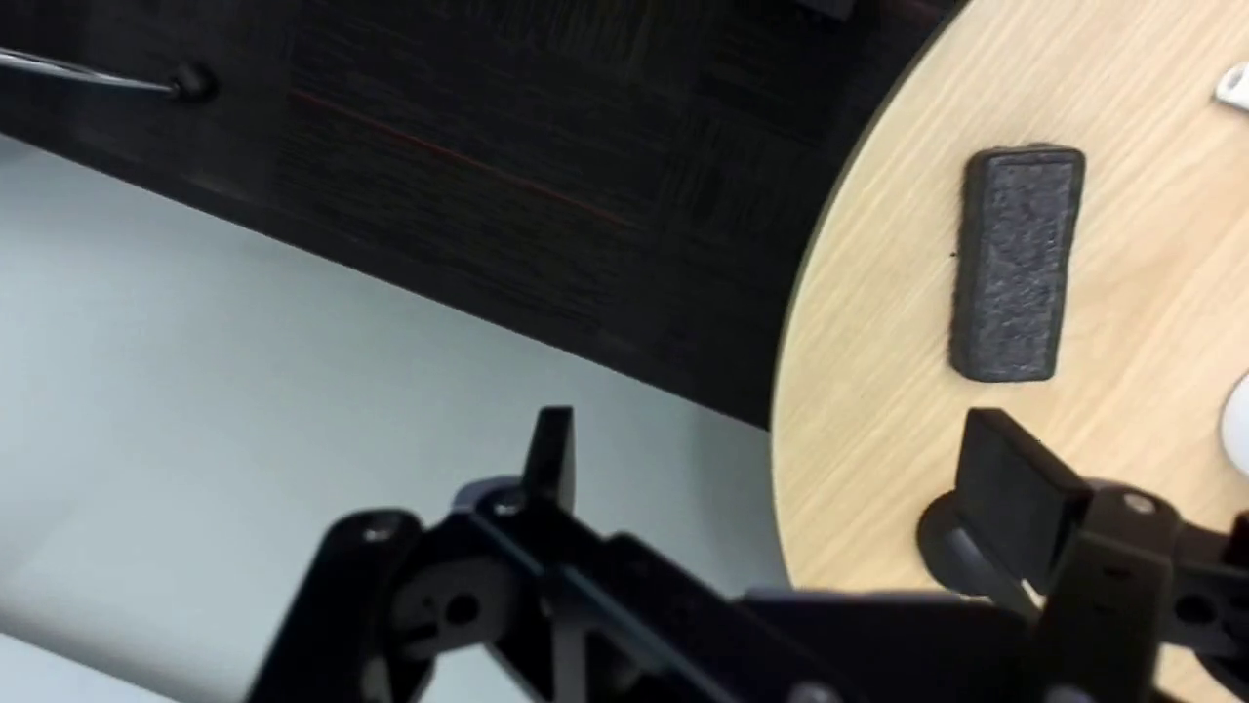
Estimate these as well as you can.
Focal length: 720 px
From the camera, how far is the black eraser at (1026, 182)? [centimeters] approx. 36.1 cm
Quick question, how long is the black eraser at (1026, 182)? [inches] approx. 4.8 in
